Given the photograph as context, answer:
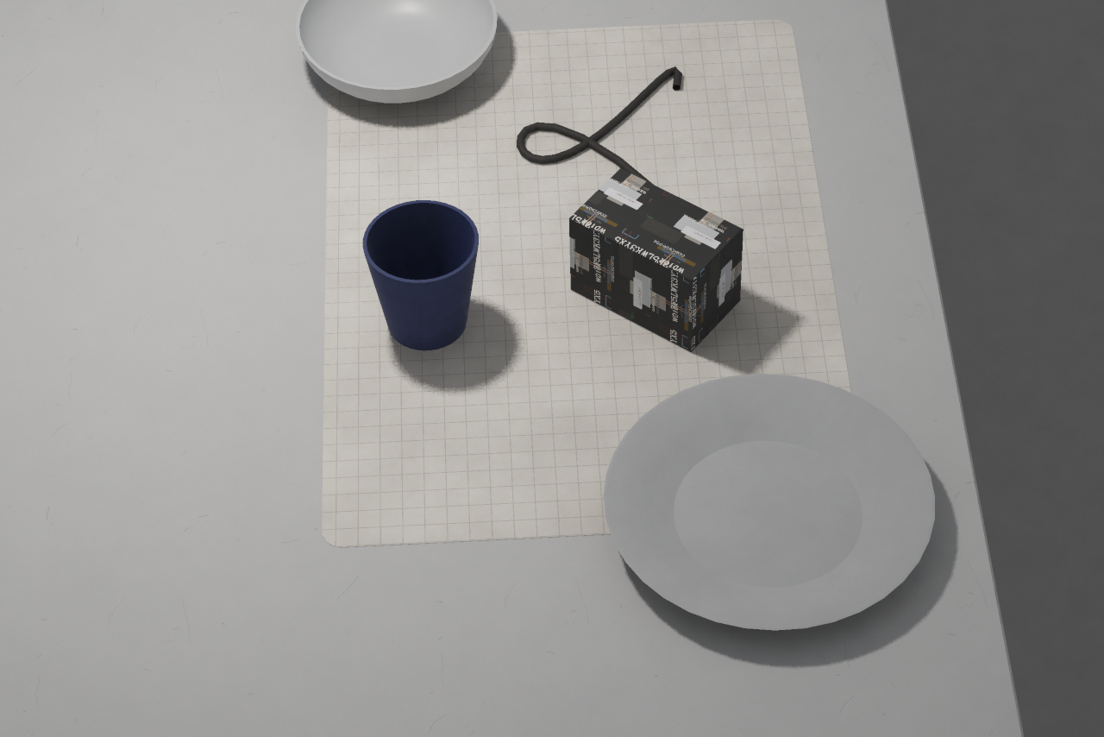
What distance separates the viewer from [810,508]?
77.54 inches

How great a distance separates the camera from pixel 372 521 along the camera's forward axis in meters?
1.975

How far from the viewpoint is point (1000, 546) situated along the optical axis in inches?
107.64

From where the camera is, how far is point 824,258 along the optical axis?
2144 millimetres

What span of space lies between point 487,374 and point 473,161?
0.768 ft

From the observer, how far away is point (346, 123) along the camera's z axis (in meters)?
2.260

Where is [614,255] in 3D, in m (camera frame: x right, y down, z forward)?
(0.047, -0.086, 2.061)

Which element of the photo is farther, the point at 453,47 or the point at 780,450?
the point at 453,47

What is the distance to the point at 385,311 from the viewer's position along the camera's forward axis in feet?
6.801

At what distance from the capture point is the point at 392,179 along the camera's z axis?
2.214 metres

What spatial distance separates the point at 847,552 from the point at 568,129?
0.485 m

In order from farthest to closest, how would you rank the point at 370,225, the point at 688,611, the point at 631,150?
the point at 631,150
the point at 370,225
the point at 688,611

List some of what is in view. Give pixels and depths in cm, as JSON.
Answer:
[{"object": "cup", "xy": [418, 255], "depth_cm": 210.0}, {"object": "plate", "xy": [769, 501], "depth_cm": 197.5}]

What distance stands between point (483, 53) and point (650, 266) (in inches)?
12.02

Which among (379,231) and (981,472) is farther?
(981,472)

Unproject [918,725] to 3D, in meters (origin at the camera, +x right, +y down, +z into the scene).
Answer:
(0.249, 0.242, 1.847)

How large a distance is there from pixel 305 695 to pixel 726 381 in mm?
401

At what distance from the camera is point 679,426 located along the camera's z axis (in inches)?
79.18
